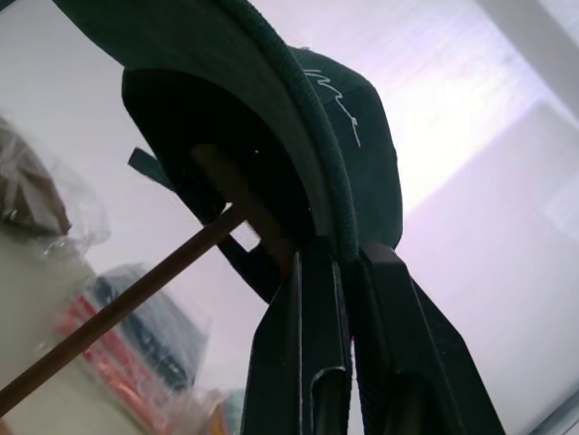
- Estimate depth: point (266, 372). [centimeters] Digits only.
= 6
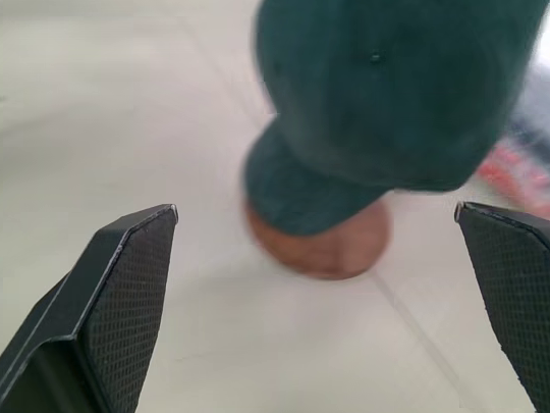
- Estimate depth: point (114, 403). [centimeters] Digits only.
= 7
